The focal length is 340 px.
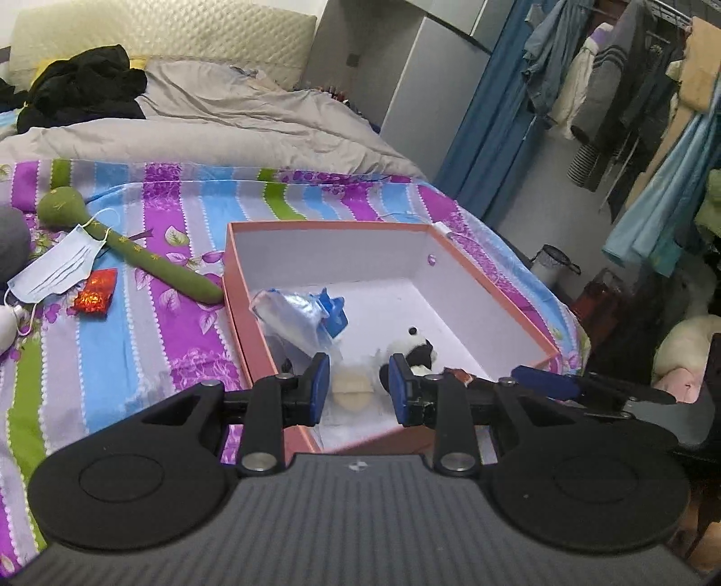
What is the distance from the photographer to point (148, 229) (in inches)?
19.14

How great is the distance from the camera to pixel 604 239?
1759mm

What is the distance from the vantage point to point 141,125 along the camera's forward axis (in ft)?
1.997

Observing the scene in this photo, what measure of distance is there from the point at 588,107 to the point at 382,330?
100.9 centimetres

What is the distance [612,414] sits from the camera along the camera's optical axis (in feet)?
0.471

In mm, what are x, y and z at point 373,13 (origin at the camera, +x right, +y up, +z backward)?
(90, 1790, -1712)

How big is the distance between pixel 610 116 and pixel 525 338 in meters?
1.034

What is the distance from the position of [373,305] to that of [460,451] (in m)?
0.477

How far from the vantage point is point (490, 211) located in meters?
2.324

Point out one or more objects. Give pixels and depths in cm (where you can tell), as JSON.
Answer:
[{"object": "round cream puff", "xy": [352, 390], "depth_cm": 36.5}, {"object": "blue plastic packet", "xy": [310, 311], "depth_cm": 27.7}, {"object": "panda plush", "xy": [417, 352], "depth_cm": 39.7}, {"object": "orange box", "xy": [234, 289]}, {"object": "grey duvet", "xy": [225, 121]}, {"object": "green stuffed stick", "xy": [134, 253], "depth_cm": 42.2}]

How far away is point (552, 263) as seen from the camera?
6.239 ft

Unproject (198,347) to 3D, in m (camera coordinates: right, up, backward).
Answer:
(-0.199, -0.079, -0.375)

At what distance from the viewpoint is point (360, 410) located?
1.184 feet

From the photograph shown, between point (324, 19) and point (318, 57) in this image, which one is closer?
point (324, 19)

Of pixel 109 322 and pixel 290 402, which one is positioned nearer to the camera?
pixel 290 402

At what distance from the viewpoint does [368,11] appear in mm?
1687

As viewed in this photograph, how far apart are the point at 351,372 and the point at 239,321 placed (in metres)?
0.138

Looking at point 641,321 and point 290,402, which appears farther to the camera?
point 641,321
